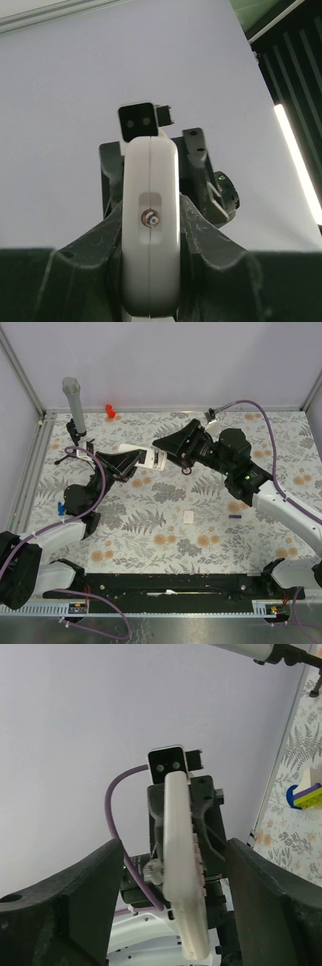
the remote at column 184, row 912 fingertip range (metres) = 0.035
